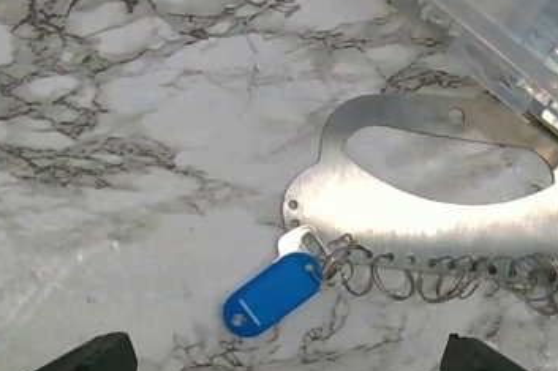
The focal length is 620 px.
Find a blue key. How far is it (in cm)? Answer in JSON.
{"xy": [283, 288], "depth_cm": 27.2}
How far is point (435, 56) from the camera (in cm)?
28.9
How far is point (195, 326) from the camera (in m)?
0.273
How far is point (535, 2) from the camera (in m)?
0.256
